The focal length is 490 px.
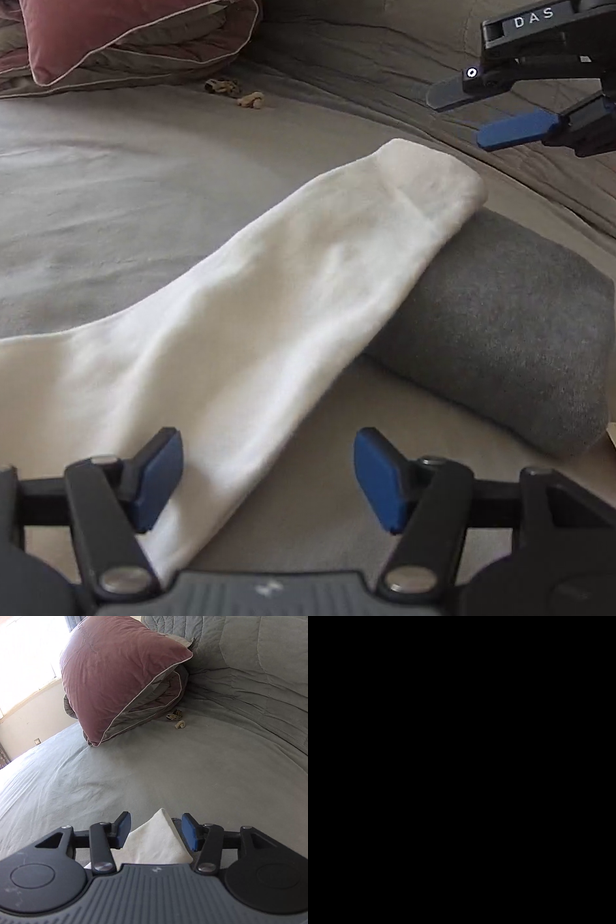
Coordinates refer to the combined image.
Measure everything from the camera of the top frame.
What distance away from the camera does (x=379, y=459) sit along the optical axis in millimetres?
112

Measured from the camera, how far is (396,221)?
228 mm

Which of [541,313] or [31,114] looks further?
[31,114]

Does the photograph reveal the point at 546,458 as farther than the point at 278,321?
Yes

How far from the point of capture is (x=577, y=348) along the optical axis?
0.206m

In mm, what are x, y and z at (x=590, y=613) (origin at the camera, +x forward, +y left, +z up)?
(49, -40, -41)

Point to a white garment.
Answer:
(169,338)

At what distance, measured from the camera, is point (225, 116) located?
21.96 inches

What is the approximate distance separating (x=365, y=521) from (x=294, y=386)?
0.178 ft

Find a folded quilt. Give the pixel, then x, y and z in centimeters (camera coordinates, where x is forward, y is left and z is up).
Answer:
(117, 57), at (62.2, 27.8, 37.9)

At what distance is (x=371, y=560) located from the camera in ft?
0.475

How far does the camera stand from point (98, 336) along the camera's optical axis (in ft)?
0.574

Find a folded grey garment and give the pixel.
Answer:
(508, 319)

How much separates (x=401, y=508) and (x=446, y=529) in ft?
0.073

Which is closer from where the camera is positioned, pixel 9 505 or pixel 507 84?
pixel 9 505

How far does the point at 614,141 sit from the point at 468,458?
202 mm

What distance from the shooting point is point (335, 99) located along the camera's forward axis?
68.9cm

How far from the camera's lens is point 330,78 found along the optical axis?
2.349ft

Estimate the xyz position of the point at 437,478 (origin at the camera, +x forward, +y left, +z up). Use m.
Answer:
(0.092, -0.026, -0.034)

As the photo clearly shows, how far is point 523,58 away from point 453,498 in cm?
21.1
